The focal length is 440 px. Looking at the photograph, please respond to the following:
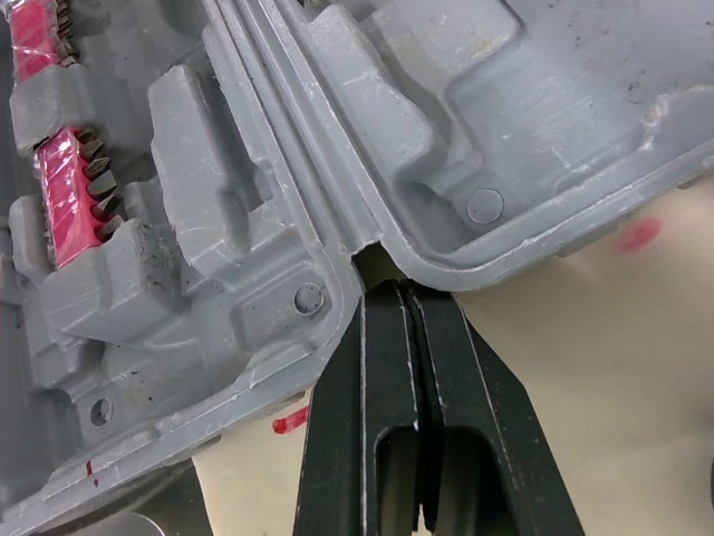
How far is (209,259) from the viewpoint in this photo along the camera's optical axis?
113mm

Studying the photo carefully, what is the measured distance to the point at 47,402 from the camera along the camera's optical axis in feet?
0.418

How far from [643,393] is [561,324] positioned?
1.9 centimetres

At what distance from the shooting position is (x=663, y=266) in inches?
3.39

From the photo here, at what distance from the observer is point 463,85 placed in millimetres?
106

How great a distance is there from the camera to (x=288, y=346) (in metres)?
0.090

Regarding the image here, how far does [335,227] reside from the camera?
0.305 feet

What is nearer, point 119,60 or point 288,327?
point 288,327

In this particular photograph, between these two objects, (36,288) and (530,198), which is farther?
(36,288)

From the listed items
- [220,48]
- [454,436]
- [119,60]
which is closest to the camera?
[454,436]

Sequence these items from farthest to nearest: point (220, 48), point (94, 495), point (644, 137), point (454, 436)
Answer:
point (220, 48) → point (94, 495) → point (644, 137) → point (454, 436)

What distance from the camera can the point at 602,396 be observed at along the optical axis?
0.086 m

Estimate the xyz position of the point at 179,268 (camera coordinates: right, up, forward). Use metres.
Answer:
(-0.050, 0.000, 0.123)

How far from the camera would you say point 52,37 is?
15.9 cm

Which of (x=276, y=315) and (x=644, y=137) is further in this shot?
(x=276, y=315)

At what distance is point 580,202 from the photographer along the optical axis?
0.077 metres

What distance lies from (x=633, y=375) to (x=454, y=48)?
0.274ft

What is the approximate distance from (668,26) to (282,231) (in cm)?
9.7

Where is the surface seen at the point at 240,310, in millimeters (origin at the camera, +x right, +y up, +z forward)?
(-31, -11, 115)

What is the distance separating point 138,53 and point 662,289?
169mm

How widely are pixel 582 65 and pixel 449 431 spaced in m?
0.088

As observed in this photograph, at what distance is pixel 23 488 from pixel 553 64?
16.8 cm

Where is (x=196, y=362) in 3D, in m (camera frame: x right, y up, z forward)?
(-0.042, -0.024, 0.114)
